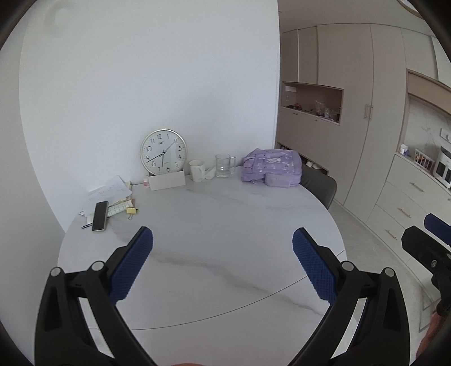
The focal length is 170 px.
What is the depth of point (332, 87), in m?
1.538
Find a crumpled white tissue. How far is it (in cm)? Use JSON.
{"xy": [210, 173], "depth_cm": 96.7}
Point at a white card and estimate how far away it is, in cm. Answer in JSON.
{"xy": [167, 181], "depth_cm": 86.5}
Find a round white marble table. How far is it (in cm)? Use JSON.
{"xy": [225, 214], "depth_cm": 72.5}
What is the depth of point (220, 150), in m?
1.017
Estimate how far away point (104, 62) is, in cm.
52.7
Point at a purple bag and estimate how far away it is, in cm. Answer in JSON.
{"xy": [271, 168], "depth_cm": 89.4}
